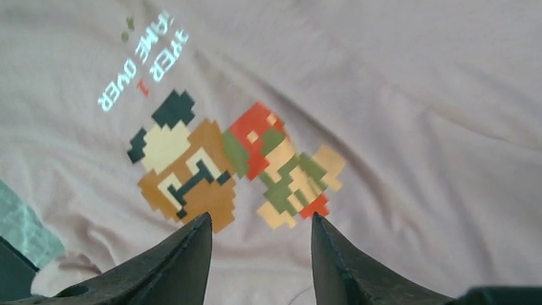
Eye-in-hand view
my fingertips and the t-shirt seen at (381, 92): how far apart?
0.147 m
